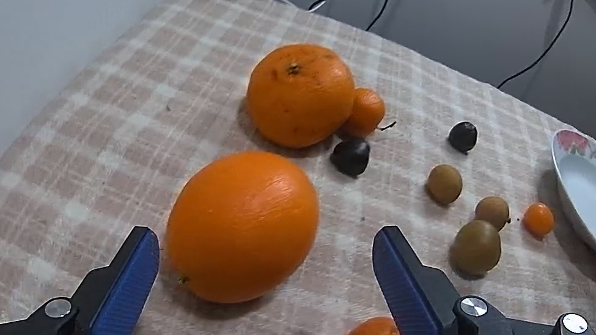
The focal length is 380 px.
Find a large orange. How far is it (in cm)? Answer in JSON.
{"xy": [241, 225], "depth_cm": 14.0}
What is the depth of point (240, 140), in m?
0.247
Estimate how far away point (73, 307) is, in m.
0.071
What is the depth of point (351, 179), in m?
0.246
